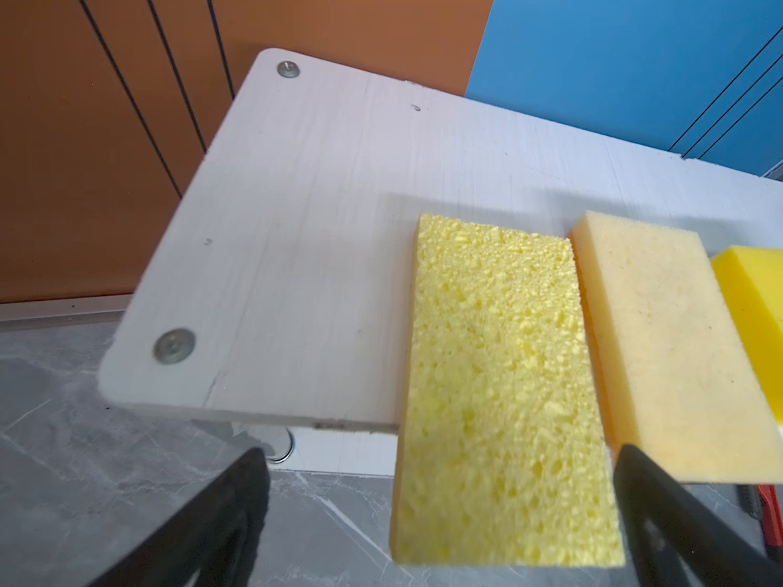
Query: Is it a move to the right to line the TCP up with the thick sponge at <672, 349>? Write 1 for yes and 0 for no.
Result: 1
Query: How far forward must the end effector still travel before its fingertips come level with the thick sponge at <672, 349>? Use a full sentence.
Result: Moving straight along its axis, the tool tip reaches the level of the thick sponge at <672, 349> after 2.6 inches.
